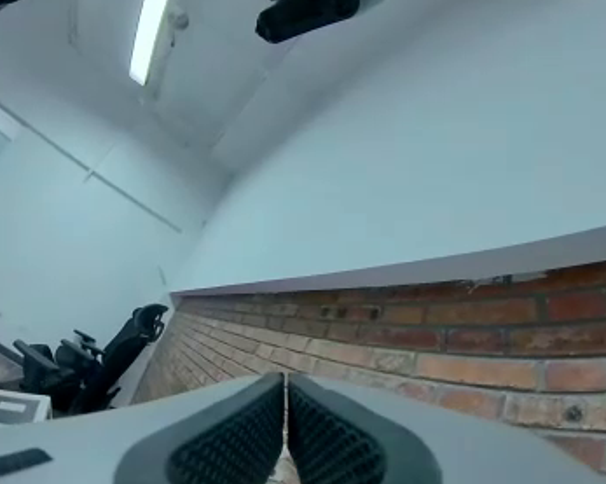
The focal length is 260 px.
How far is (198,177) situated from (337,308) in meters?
2.762

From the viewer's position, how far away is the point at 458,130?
585 mm

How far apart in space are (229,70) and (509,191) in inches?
93.24

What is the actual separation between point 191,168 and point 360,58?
2234 millimetres

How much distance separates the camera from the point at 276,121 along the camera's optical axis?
232.4 cm

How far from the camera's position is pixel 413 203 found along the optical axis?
0.583 metres

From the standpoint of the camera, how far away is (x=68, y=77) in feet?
7.005

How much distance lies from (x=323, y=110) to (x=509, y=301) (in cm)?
161.2

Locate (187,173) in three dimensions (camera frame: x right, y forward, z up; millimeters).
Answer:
(-1364, 2905, 813)

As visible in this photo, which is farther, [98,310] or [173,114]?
[173,114]

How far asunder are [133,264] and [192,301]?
87.5cm

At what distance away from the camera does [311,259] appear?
2.583 ft

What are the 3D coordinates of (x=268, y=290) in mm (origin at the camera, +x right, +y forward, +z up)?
(-139, 1042, -197)

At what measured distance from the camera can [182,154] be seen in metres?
2.900

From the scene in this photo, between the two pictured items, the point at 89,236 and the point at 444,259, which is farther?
the point at 89,236

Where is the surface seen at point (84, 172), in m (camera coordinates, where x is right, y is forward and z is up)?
(-2.289, 2.216, 0.739)

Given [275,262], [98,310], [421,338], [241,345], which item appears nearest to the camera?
[421,338]

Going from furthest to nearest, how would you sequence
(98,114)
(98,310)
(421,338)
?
(98,114) → (98,310) → (421,338)

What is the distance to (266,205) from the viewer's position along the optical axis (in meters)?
1.486

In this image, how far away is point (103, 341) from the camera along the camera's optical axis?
82.00 inches

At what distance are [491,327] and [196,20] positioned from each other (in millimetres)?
2609

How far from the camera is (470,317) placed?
47.1cm

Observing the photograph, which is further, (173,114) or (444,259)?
(173,114)
